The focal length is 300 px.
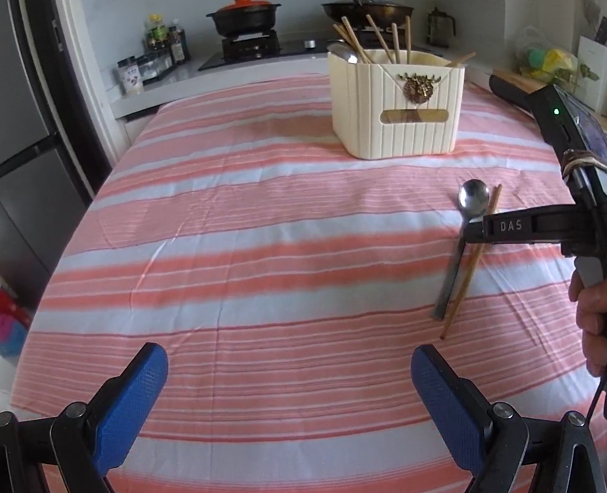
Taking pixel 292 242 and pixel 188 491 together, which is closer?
pixel 188 491

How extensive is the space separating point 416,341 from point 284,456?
11.5cm

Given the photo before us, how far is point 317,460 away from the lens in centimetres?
13.7

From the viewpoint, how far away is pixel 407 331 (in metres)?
0.196

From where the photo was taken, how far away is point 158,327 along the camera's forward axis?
21.0 centimetres

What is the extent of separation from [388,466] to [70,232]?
1.148m

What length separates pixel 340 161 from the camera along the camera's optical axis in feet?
1.208

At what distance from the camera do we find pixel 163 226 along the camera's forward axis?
0.980 ft

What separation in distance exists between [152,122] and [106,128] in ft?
0.638

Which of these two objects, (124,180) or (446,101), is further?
(124,180)

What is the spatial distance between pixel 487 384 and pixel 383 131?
0.295 meters

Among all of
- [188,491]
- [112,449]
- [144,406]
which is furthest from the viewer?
[188,491]

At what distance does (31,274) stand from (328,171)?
4.641ft

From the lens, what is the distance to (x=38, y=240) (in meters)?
0.833

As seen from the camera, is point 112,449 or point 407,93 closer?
point 112,449

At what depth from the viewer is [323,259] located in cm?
25.1

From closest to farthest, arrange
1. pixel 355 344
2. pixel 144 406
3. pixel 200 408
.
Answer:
pixel 144 406 → pixel 200 408 → pixel 355 344

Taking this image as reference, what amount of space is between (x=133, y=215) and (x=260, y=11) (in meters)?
0.830

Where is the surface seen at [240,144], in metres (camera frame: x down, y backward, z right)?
(-0.151, -0.418, -0.091)

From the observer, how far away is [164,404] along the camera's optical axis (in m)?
0.163

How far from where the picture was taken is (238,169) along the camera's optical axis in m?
0.367

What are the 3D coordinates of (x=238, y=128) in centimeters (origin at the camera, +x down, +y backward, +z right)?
(-20.0, -47.0, -10.7)

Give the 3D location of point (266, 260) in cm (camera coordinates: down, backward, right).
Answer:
(1.2, -25.2, -3.2)
